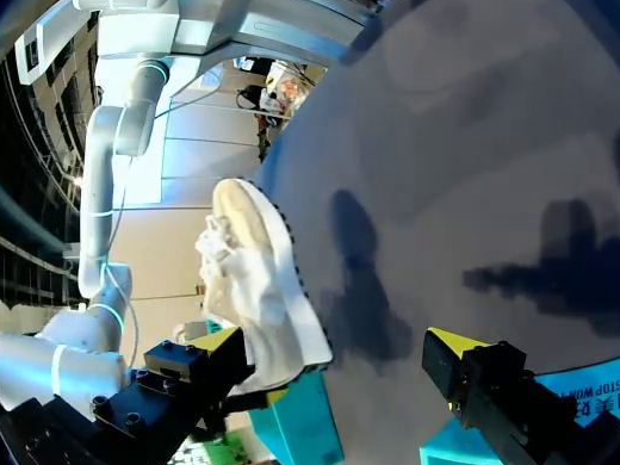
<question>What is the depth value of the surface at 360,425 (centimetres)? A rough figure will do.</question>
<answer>42 cm</answer>
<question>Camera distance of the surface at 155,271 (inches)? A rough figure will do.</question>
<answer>78 in</answer>
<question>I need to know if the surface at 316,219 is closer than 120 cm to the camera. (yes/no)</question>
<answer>yes</answer>
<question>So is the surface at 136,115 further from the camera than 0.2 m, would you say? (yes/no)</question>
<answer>yes</answer>
